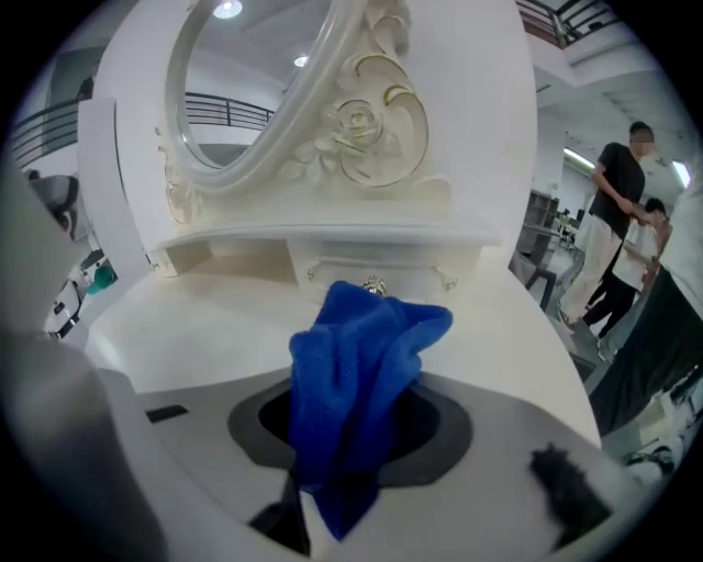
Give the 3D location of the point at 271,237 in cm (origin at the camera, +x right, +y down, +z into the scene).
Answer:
(-7.2, -4.0, 13.7)

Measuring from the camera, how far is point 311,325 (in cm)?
15.8

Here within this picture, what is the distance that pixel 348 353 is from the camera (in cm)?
7.2

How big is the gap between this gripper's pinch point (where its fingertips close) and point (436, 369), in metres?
0.072

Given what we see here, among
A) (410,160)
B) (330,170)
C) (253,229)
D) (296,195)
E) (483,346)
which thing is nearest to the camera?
(483,346)

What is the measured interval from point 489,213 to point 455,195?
6.4 centimetres

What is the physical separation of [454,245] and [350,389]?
10.6 centimetres

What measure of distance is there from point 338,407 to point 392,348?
3.7 centimetres

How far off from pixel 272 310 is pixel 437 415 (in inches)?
7.16

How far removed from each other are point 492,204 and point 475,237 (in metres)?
0.164

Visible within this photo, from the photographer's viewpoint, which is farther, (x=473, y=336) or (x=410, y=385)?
(x=473, y=336)

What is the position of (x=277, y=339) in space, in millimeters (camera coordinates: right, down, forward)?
(-71, 54, 145)

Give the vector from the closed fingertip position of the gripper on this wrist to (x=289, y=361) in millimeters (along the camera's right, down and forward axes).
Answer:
(-46, 13, 19)

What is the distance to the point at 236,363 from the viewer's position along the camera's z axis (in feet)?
0.400

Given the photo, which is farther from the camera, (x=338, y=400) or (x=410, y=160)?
(x=410, y=160)

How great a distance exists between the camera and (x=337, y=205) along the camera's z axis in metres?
0.228

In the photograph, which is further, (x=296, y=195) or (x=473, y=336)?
(x=296, y=195)

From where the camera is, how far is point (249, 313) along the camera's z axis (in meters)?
0.177

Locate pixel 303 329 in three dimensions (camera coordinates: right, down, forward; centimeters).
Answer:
(-4.7, 4.6, 15.3)

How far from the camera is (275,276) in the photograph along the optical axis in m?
0.243

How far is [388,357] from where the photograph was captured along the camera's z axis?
0.247ft

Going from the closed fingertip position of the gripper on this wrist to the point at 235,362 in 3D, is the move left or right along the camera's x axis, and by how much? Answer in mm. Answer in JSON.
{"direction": "left", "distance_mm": 99}

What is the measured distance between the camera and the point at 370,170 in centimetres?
18.9

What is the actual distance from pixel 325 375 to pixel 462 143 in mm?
269

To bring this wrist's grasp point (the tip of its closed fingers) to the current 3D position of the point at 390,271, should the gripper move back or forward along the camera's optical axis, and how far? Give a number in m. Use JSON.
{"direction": "forward", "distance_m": 0.022}

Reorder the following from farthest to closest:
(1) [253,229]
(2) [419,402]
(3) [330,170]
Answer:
(3) [330,170], (1) [253,229], (2) [419,402]

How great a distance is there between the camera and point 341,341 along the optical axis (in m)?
0.074
